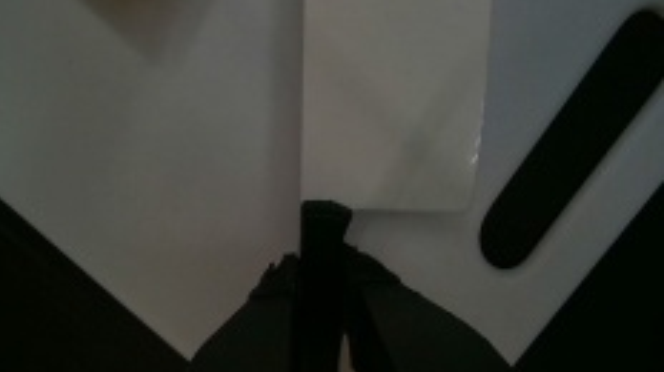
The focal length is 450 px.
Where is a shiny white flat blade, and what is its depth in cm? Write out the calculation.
Position in the image: (390, 55)
Endpoints: (303, 29), (489, 34)
Size in pixels = sqrt((489 - 303)^2 + (34 - 29)^2) = 186 px
Real size ≈ 5.5 cm
Distance = focal length * real size / size in pixels = 450 * 5.5 / 186 = 13.3 cm
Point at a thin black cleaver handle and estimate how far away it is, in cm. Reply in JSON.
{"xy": [324, 241], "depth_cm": 12.8}
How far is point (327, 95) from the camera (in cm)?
13.6
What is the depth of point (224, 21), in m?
0.155
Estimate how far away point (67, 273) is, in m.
0.175
